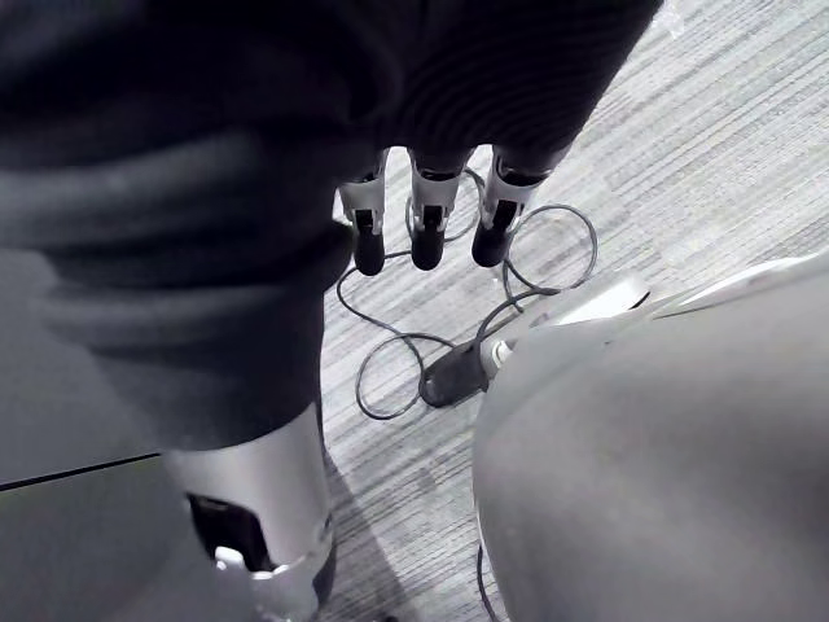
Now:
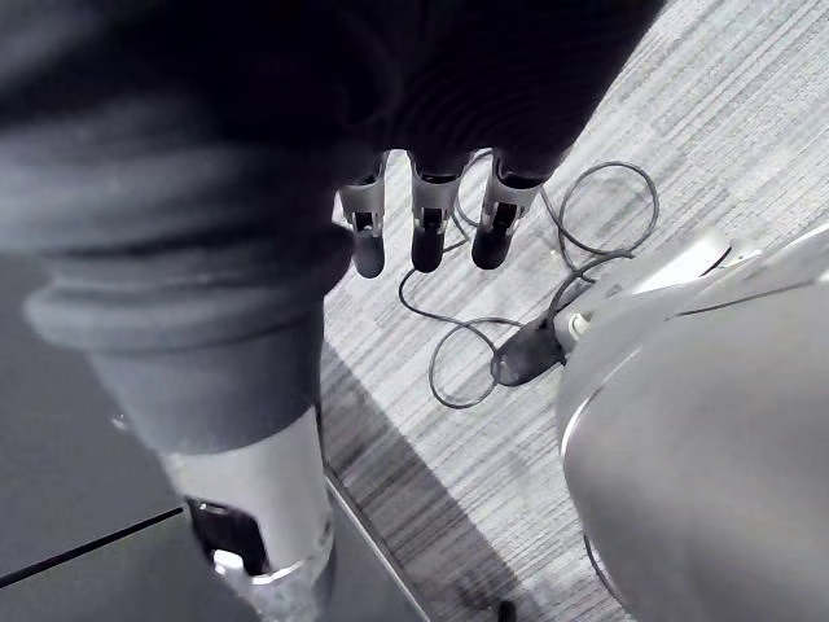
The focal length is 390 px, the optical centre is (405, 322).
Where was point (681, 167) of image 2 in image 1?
[624, 224]
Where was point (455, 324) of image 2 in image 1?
[391, 332]
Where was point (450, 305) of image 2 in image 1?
[390, 312]
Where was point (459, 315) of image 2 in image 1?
[396, 324]
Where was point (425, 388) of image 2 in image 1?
[350, 391]
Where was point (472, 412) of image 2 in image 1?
[391, 424]
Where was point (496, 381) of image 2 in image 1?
[420, 396]
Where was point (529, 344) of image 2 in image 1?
[456, 365]
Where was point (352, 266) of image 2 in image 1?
hidden
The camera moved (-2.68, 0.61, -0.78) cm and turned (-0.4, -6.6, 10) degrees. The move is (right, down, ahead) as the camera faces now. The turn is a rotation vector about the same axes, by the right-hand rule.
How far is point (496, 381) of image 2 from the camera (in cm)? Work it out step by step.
Match in image 1: (420, 396)
Lens distortion: small
With the camera's turn undone = (420, 396) rotated by (0.4, 6.6, -10) degrees = (478, 386)
Disparity in x = 478 - 496 = -18 px
Pixels from centre = 478 - 405 = 73 px
Depth = (focal length * move right - pixels from centre * move ahead) / disparity = (390 * (-2.68) - 73 * (-0.78)) / (-18) = (-1045.2 - (-56.94)) / (-18) = -988.26 / (-18) = 54.9 cm
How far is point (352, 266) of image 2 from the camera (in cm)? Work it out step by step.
Match in image 1: hidden, so can't triangulate
Depth: about 63.7 cm
